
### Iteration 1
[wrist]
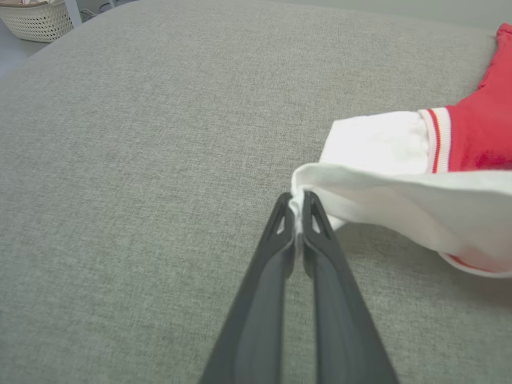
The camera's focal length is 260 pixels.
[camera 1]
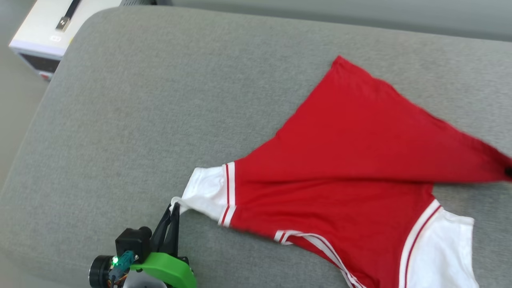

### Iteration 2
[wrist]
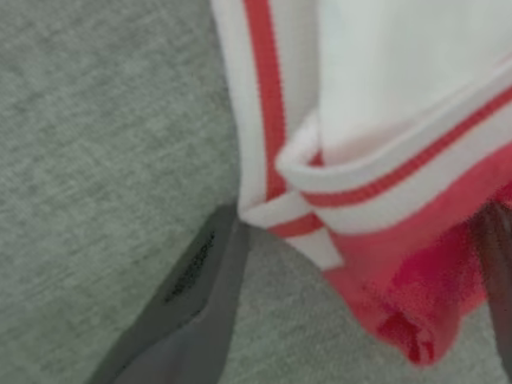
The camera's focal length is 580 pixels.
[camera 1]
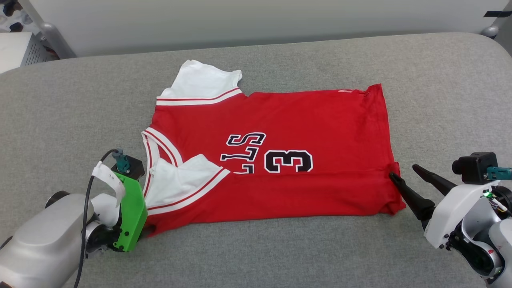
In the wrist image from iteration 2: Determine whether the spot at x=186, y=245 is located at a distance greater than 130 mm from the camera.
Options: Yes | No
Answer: No
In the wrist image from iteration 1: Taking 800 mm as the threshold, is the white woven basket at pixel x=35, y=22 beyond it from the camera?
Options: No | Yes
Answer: Yes
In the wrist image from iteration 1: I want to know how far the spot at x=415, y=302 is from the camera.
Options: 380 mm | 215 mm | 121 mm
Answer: 121 mm
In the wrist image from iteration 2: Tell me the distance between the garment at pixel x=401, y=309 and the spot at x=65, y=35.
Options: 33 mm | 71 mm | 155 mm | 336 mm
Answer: 71 mm
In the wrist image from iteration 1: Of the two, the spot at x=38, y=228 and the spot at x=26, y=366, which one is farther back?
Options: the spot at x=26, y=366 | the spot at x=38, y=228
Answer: the spot at x=38, y=228
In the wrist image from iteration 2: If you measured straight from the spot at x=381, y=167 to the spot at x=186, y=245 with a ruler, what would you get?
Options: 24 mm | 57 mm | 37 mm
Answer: 37 mm
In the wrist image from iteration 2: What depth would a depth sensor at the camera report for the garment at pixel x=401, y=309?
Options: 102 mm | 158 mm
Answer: 102 mm
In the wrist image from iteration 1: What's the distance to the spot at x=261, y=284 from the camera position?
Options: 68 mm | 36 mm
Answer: 68 mm
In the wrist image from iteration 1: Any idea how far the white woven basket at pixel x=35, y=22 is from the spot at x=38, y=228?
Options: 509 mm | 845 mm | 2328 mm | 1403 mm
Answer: 1403 mm
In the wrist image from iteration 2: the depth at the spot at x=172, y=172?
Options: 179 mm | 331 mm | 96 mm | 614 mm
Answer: 96 mm
